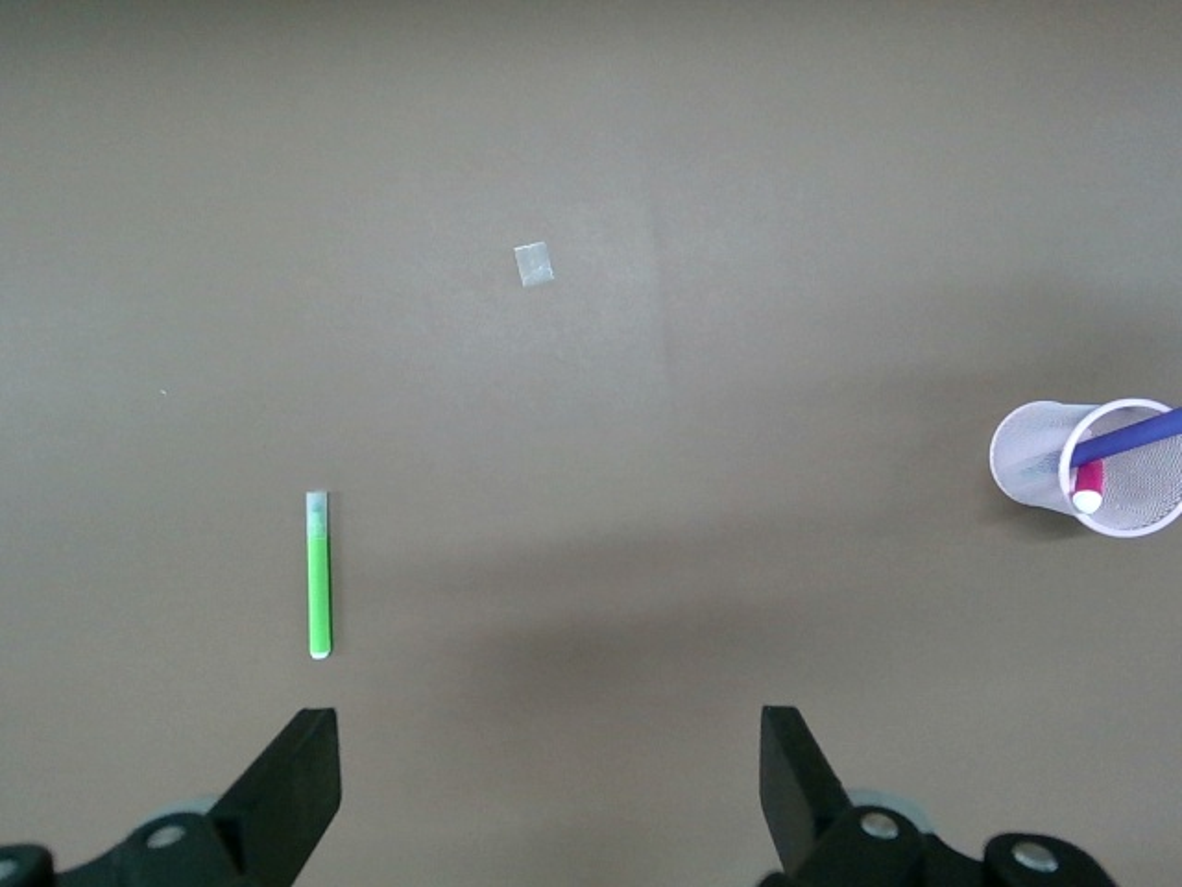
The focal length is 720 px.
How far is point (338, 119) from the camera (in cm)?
53.6
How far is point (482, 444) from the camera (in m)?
0.555
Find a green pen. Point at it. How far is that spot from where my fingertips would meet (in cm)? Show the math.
Where the fingertips would meet: at (551, 722), depth ≈ 16.4 cm
Green pen: at (318, 499), depth ≈ 55.7 cm
Forward = object depth − fingertip depth = 55.7 − 16.4 = 39.3 cm
Right of the fingertips ≈ -20.6 cm
Down from the fingertips ≈ -2.5 cm
Total distance = √(forward² + right² + down²) = √(39.3² + (-20.6)² + (-2.5)²) = 44.4 cm
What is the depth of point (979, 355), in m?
0.547
